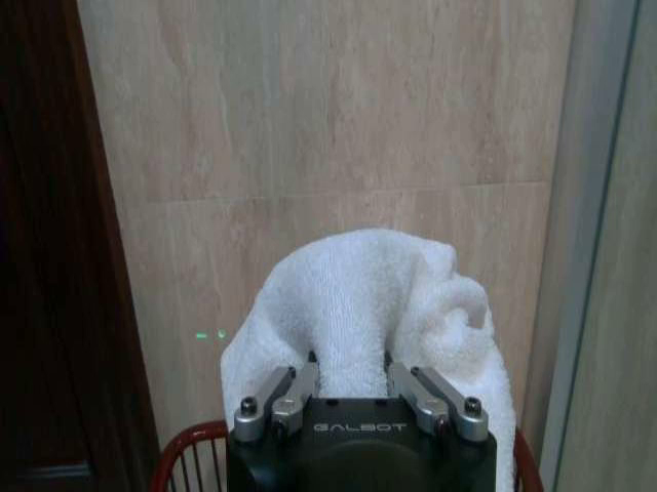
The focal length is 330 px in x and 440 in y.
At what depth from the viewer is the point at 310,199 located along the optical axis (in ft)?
1.416

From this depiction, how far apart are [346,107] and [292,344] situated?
0.862 feet

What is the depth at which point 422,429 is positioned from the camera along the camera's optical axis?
12.9 centimetres

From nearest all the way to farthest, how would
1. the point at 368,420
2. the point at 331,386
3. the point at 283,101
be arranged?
the point at 368,420, the point at 331,386, the point at 283,101

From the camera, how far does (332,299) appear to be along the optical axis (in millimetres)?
201

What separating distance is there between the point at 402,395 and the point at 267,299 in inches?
4.23

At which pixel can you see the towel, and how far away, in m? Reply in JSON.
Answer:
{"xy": [358, 297], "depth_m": 0.199}

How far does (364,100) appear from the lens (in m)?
0.402

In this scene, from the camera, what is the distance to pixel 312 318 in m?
0.204

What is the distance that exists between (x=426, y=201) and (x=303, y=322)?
272 millimetres

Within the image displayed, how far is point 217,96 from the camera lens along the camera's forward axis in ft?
1.327

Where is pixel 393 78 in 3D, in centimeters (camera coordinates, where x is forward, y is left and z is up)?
(39.6, -7.3, 15.3)

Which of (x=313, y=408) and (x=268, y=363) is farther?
(x=268, y=363)

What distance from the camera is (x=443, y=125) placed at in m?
0.408

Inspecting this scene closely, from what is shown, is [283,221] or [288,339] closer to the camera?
[288,339]

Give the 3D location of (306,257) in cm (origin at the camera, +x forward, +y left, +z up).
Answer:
(21.7, 1.6, -0.4)

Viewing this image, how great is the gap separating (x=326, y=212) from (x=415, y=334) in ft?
0.810

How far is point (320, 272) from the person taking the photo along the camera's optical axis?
210mm
